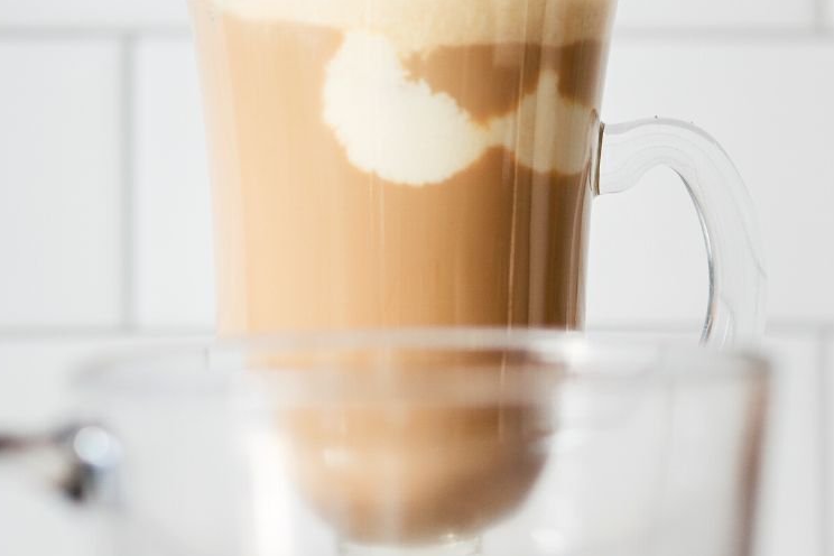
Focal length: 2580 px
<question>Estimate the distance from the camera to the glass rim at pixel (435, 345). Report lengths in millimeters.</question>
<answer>358 millimeters</answer>
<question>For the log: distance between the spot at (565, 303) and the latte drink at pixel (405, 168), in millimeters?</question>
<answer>45 millimeters</answer>
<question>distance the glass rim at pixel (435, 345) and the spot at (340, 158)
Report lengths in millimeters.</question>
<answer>119 millimeters</answer>
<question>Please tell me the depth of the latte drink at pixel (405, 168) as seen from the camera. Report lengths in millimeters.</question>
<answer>471 millimeters</answer>
